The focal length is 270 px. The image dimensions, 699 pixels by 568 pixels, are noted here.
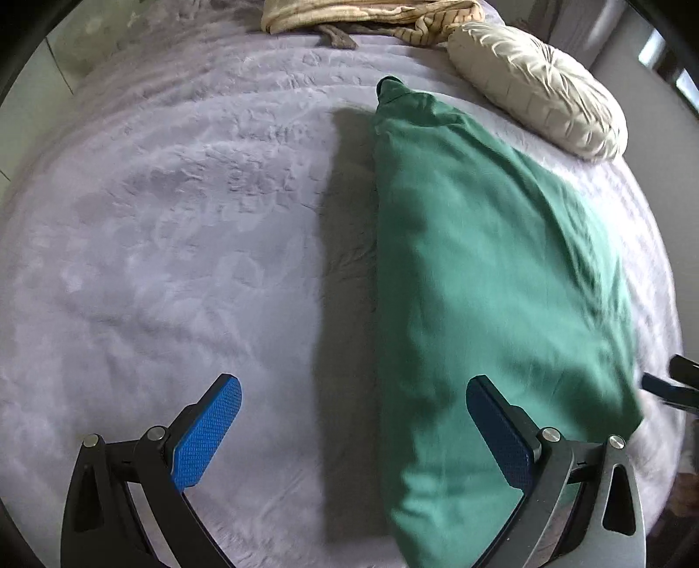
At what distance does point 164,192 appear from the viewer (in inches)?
7.34

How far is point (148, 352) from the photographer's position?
5.97 inches

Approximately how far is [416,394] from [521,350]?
63 mm

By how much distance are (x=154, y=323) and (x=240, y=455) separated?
0.111 m

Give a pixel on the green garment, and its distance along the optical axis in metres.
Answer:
(489, 279), 0.134 metres

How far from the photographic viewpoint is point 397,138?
6.54 inches

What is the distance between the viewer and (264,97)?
243 mm

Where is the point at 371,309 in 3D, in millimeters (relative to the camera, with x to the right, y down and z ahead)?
(13, 9, 175)

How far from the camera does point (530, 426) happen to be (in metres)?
0.069

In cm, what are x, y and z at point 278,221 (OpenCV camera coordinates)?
(-5.3, -5.5, 18.8)

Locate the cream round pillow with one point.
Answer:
(537, 88)

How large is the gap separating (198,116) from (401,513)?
1.349 ft

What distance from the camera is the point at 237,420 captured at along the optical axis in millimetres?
147

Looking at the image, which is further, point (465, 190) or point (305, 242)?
point (305, 242)

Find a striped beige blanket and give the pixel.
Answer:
(371, 17)

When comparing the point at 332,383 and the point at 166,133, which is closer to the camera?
the point at 332,383

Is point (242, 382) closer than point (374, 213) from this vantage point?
Yes

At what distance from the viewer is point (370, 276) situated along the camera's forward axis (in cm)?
18.2

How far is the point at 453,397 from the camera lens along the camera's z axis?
117mm

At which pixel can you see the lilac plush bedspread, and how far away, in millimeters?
[183, 244], 176 millimeters
